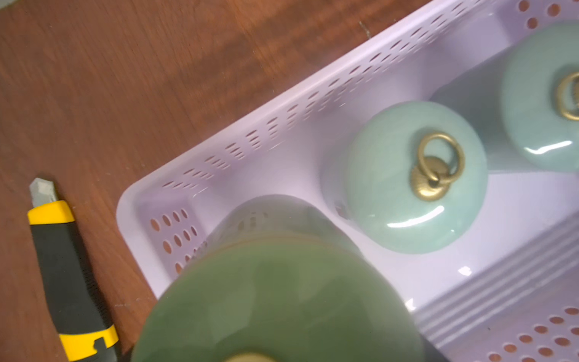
point (x=259, y=181) z distance from camera - 22.7 centimeters
point (x=246, y=71) distance to camera - 22.8 centimeters
point (x=540, y=300) z distance from camera - 23.2 centimeters
point (x=371, y=221) distance to camera - 14.3 centimeters
extra camera distance point (x=44, y=132) compared to point (x=541, y=123) - 7.5 centimeters
point (x=460, y=227) distance from lens - 14.5 centimeters
